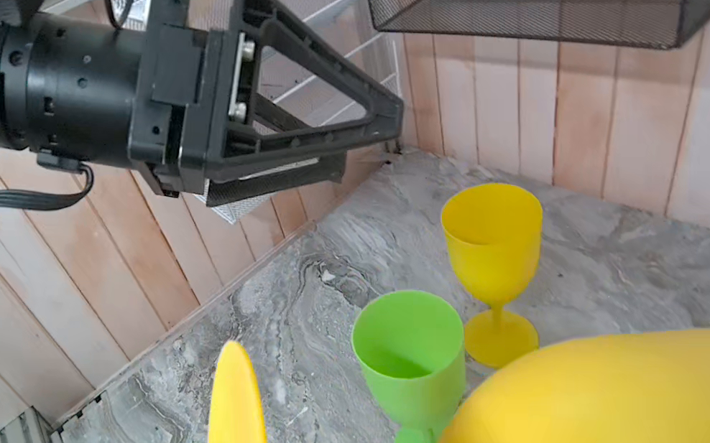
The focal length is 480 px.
### Need the farther of point [37, 18] and point [493, 342] from the camera.
point [493, 342]

### I'd like the distance from the camera to point [379, 286]. Spell it out.
sixty-six centimetres

### How much distance separates the camera from point [398, 108]? Spell it out.
nineteen centimetres

### does point [164, 403] exceed 100 centimetres in distance from the camera
no

### how far is it point [493, 342] to point [164, 403]
Spell it out.
forty centimetres

